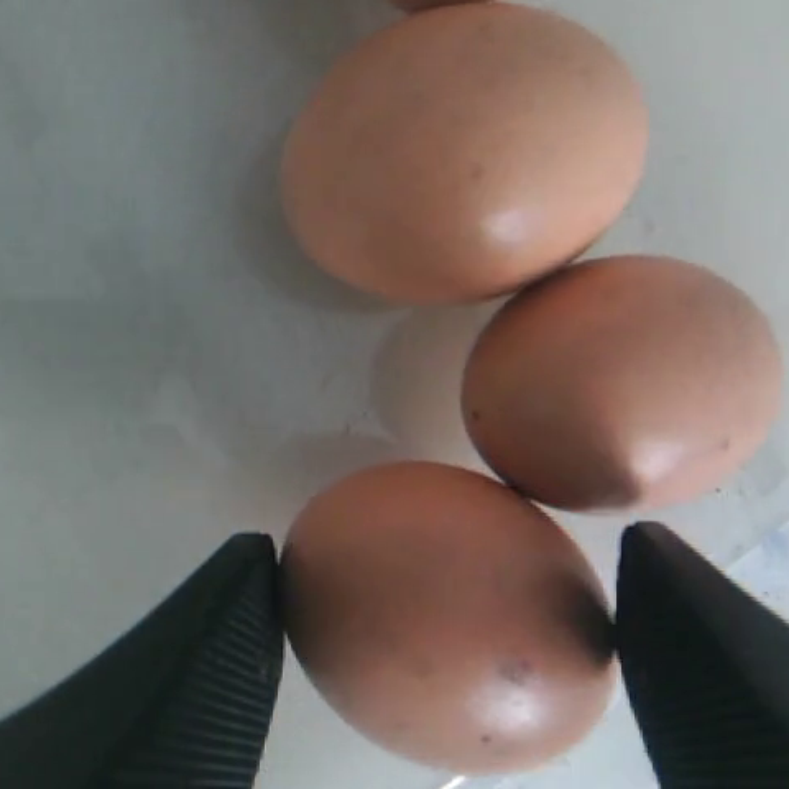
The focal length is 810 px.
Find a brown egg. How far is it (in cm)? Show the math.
Location: (447, 620)
Edge pixels: (322, 493), (573, 744)
Apparent size = sqrt((573 - 322)^2 + (744 - 493)^2) = 355 px
True size: about 4.8 cm
Depth = focal length * true size / apparent size = 810 * 4.8 / 355 = 11.0 cm
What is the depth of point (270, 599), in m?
0.105
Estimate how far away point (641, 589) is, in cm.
10.0
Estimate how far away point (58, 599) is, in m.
0.136
